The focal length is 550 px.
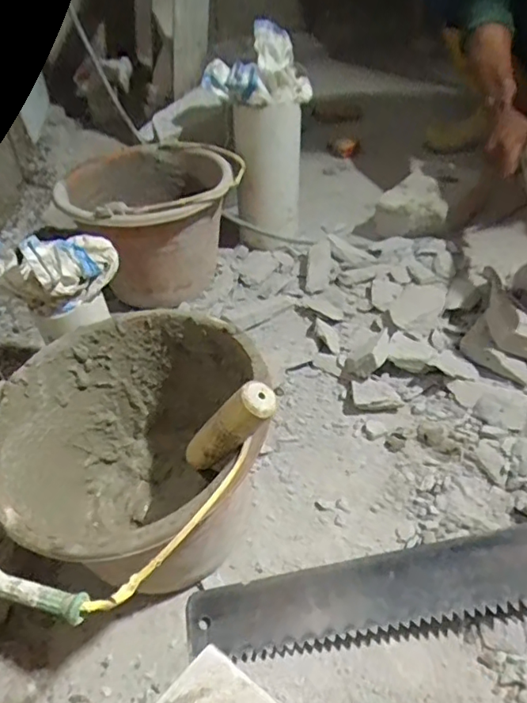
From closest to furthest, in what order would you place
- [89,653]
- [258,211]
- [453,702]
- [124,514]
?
[453,702] → [89,653] → [124,514] → [258,211]

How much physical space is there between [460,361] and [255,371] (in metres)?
0.36

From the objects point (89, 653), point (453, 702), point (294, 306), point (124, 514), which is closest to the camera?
point (453, 702)

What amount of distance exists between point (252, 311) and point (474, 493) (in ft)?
1.48

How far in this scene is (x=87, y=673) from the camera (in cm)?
53.3

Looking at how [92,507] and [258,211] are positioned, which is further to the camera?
[258,211]

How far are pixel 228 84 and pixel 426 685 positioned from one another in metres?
0.87

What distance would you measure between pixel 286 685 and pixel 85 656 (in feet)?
0.66

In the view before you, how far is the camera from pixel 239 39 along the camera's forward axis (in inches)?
35.66

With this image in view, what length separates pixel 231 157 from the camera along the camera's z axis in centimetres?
95.0

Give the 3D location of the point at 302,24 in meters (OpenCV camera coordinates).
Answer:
(0.150, -1.253, 2.116)

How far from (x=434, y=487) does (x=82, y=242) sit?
0.51 meters

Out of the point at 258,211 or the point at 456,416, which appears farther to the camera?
the point at 258,211

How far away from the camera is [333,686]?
19.80 inches

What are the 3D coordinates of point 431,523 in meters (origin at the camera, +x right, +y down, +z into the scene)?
(0.184, 0.188, 0.602)

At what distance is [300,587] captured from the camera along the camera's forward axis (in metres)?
0.55

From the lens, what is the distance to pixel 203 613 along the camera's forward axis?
555 mm

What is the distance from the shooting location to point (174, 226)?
840 millimetres

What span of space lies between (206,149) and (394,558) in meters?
0.74

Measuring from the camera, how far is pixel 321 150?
135.7 cm

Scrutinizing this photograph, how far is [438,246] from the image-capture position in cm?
100.9

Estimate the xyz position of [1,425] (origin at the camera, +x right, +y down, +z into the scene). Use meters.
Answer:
(-0.245, 0.069, 0.517)
